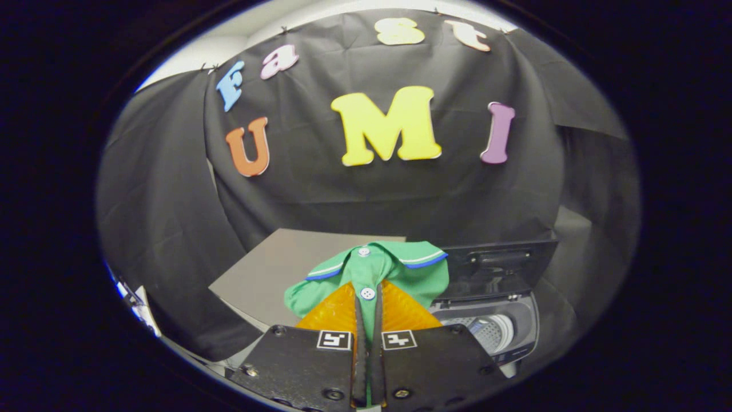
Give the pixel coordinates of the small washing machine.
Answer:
(503, 332)

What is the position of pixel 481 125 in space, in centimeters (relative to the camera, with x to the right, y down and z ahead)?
(41.0, -35.3, 52.2)

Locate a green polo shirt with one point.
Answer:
[374, 272]

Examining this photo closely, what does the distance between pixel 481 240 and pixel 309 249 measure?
2.540ft

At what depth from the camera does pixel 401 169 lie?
0.659 m

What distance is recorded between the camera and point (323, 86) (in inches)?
20.69

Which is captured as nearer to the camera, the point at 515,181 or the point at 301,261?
the point at 301,261

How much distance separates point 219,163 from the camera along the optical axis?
2.437ft

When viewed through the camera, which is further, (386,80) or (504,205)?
(504,205)

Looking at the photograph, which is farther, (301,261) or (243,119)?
(243,119)

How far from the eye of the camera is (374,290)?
0.382 feet

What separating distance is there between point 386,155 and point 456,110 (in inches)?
12.89

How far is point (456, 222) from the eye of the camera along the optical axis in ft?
2.459

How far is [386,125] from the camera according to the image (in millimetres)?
569

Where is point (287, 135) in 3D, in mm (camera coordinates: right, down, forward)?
(-343, -344, 647)

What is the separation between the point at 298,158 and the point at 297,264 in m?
0.526

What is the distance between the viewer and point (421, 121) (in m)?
0.544

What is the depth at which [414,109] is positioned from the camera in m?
0.526

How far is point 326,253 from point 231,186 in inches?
32.42
